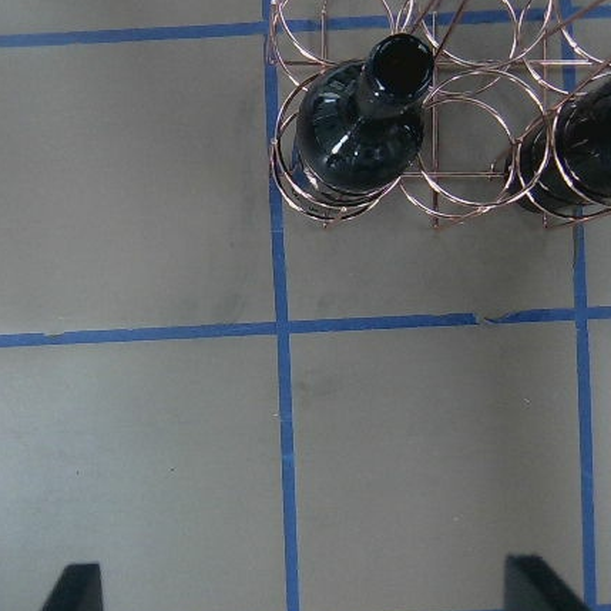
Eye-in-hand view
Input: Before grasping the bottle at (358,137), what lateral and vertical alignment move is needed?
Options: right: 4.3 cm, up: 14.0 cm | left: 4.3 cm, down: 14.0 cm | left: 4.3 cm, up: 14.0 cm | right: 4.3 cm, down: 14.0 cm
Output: right: 4.3 cm, up: 14.0 cm
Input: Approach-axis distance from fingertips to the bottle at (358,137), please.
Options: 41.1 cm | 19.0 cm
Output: 19.0 cm
